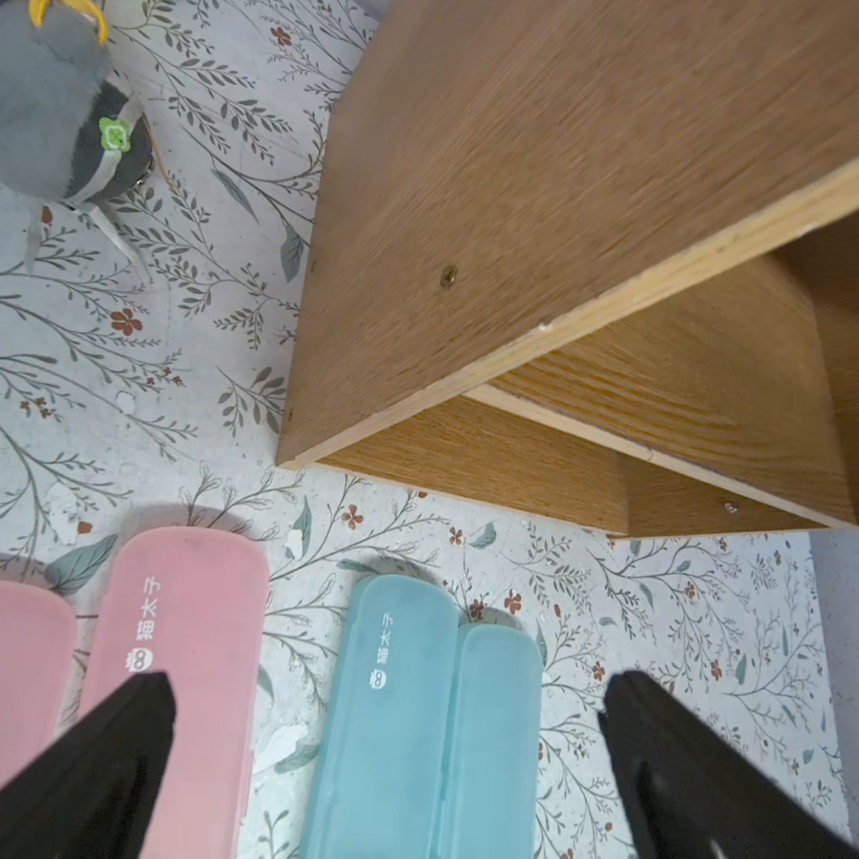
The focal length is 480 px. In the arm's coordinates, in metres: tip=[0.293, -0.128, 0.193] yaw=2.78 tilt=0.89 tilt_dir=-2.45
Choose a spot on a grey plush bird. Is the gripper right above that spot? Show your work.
Grey plush bird: at (44, 126)
Where the gripper would land: (220, 623)
Gap right in the picture ≈ -0.097 m
Gap up in the picture ≈ 0.192 m
Picture right, in the arm's axes = (cos(yaw), sin(yaw)) = (cos(2.78), sin(2.78)) = (-0.935, 0.354)
Picture up, in the arm's axes = (-sin(yaw), cos(yaw)) = (-0.354, -0.935)
Move = gap right · picture right + gap up · picture up = -0.097 · (-0.935, 0.354) + 0.192 · (-0.354, -0.935) = (0.023, -0.214) m
Goal = tip + move = (0.293, -0.128) + (0.023, -0.214) = (0.316, -0.342) m
Distance to move = √(0.023² + (-0.214)²) = 0.215 m
Lined up (within 0.02 m)? 0.215 ≥ 0.02, so no
